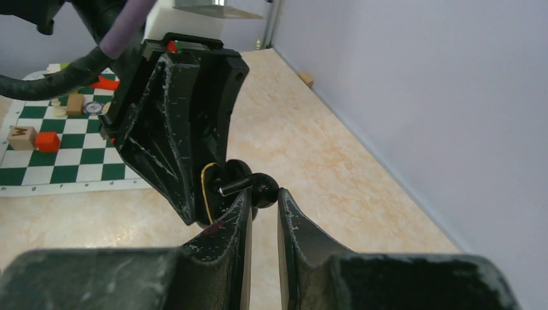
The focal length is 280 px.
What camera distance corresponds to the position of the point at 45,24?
0.202m

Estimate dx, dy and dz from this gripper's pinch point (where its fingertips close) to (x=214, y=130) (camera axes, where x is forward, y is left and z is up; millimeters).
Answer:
(69, 42, 41)

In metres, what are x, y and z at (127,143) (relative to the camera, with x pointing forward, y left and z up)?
(0.206, 0.109, 0.010)

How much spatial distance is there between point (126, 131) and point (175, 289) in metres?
0.192

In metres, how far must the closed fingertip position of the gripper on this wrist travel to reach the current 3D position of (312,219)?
0.411

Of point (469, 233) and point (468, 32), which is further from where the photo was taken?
point (469, 233)

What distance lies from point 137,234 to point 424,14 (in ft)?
2.129

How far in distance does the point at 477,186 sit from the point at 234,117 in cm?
52.7

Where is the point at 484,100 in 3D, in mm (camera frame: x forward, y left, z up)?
(493, -376, 101)

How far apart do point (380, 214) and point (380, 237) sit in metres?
0.053

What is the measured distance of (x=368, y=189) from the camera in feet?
2.044

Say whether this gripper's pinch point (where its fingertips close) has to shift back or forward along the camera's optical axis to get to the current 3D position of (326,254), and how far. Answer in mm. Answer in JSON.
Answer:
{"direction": "back", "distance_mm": 80}

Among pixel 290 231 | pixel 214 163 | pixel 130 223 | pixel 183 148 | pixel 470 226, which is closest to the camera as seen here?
pixel 290 231

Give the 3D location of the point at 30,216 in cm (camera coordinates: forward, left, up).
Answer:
(42.1, 37.1, -9.0)

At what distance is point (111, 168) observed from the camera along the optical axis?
0.499 metres

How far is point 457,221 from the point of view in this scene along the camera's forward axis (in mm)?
597

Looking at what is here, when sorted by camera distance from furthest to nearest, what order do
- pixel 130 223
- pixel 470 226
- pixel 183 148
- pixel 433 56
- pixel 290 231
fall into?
pixel 470 226
pixel 433 56
pixel 130 223
pixel 183 148
pixel 290 231

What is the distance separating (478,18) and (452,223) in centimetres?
40.7

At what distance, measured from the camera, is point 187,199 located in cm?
20.4

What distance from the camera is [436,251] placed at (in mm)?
564

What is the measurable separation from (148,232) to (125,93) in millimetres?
324

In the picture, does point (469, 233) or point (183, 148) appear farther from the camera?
point (469, 233)

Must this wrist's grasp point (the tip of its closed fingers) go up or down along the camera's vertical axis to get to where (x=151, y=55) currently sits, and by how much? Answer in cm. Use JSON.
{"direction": "up", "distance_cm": 8.2}

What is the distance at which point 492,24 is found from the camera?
45.3cm

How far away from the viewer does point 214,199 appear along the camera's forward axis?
0.205 metres

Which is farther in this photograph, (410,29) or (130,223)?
(410,29)

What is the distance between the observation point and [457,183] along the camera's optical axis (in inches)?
22.63
